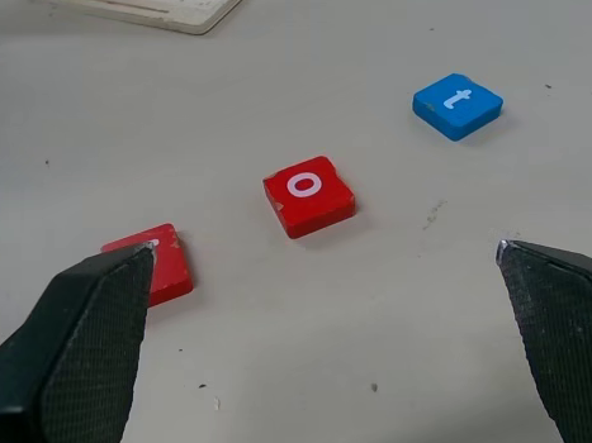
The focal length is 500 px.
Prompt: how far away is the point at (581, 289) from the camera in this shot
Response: approx. 7.8 cm

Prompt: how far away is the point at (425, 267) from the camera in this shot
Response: approx. 18.1 cm

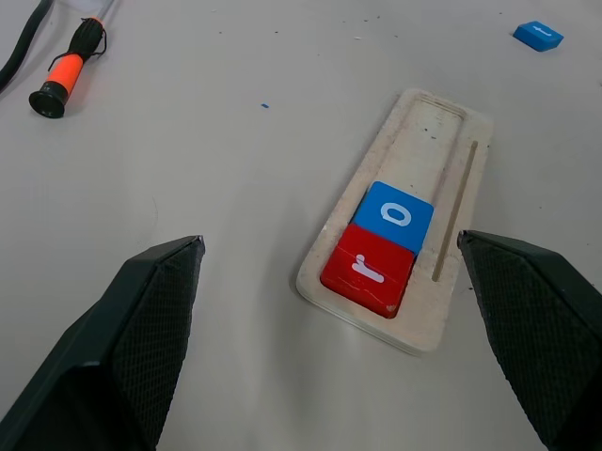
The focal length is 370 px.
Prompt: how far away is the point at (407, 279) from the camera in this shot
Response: approx. 15.6 cm

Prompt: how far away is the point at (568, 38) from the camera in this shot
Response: approx. 33.7 cm

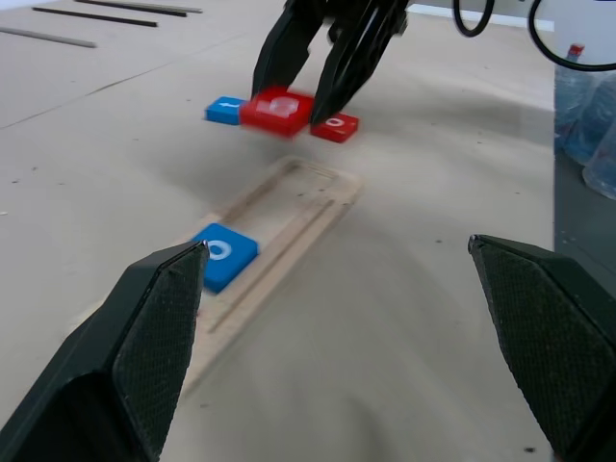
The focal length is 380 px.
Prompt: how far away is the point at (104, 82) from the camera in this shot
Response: approx. 35.3 cm

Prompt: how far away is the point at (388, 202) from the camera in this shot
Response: approx. 22.6 cm

